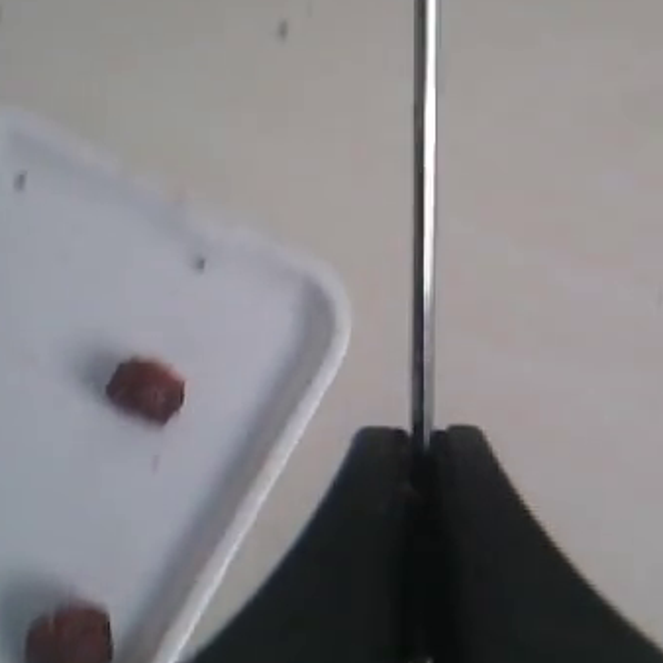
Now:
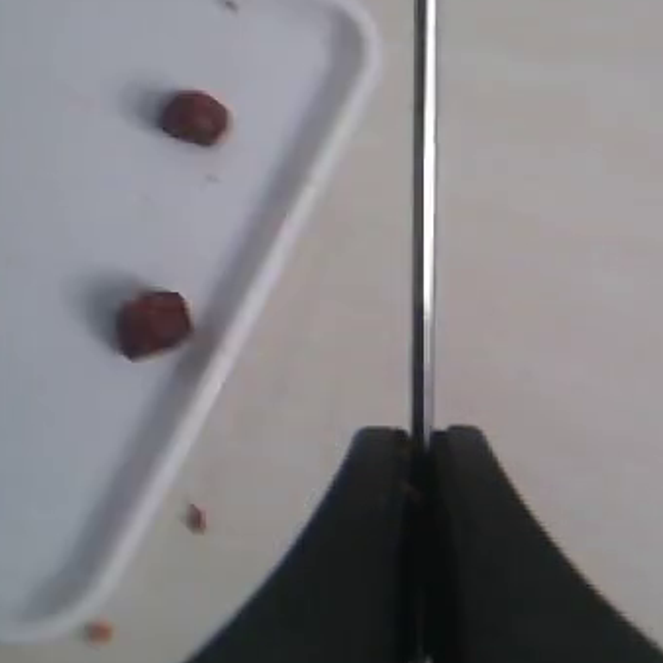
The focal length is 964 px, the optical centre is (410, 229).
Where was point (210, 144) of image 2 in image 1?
[162, 419]
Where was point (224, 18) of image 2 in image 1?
[190, 279]
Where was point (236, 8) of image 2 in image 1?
[204, 269]
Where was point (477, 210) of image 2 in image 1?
hidden
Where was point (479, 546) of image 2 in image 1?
on the gripper
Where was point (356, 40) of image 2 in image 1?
[330, 311]
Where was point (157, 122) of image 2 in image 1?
[105, 391]
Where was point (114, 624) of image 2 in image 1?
out of view
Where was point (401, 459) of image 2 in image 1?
on the gripper
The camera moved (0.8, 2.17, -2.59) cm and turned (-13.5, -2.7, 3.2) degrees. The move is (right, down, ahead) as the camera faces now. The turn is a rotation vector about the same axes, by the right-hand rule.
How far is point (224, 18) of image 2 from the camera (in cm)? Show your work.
Same point in image 1: (190, 279)
Lens distortion: small
Without the rotation = (190, 279) rotated by (13.5, 2.7, -3.2) degrees = (231, 62)
Disparity in y = 62 − 18 = 44 px
Pixels from centre = 62 − 229 = -167 px
Depth = (focal length × move down − pixels from centre × move ahead) / disparity = (964 × 2.17 − (-167) × (-2.59)) / 44 = (2091.88 − 432.53) / 44 = 1659.35 / 44 = 37.7 cm
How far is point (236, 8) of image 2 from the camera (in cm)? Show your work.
Same point in image 1: (204, 269)
Lens distortion: small
Without the rotation = (204, 269) rotated by (13.5, 2.7, -3.2) degrees = (244, 51)
Disparity in y = 51 − 8 = 43 px
Pixels from centre = 51 − 229 = -178 px
Depth = (focal length × move down − pixels from centre × move ahead) / disparity = (964 × 2.17 − (-178) × (-2.59)) / 43 = (2091.88 − 461.02) / 43 = 1630.86 / 43 = 37.9 cm
